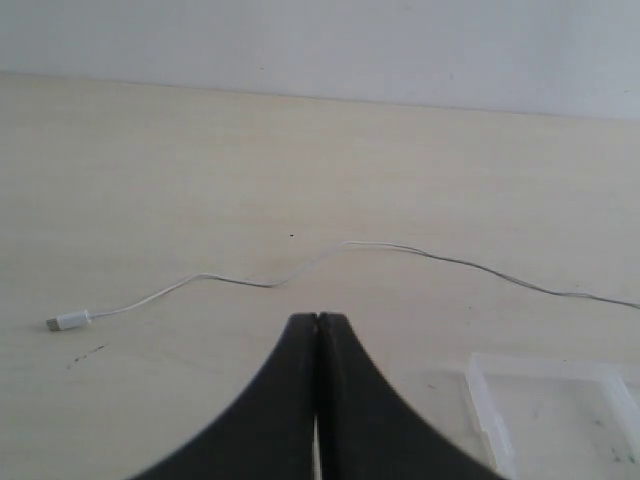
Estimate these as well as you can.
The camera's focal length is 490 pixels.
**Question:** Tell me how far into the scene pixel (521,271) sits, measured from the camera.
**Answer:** about 41.9 cm

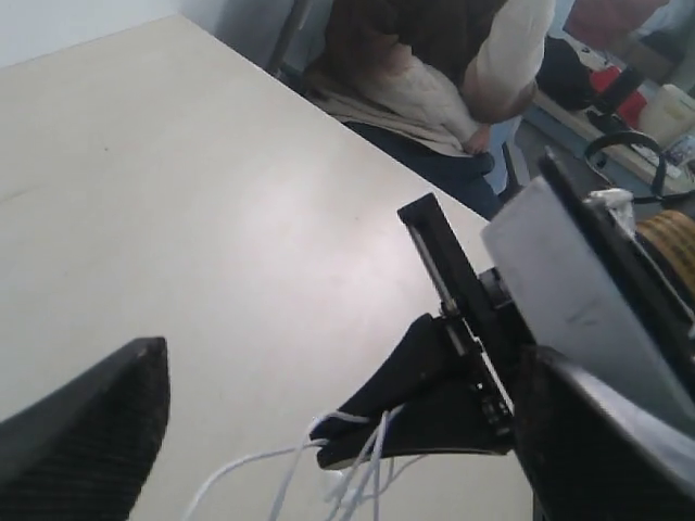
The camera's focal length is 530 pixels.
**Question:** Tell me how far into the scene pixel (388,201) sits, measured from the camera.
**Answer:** about 76.2 cm

